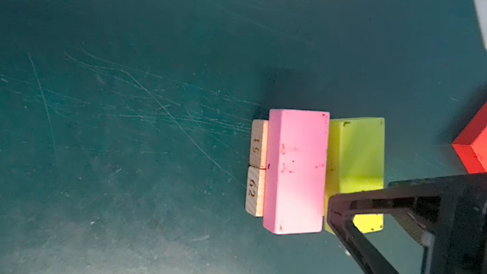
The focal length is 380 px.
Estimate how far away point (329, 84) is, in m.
0.235
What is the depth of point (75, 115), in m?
0.190
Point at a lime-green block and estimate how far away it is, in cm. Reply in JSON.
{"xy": [354, 158], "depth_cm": 20.4}
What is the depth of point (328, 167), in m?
0.206
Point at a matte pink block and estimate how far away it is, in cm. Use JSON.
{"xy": [293, 182], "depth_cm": 19.8}
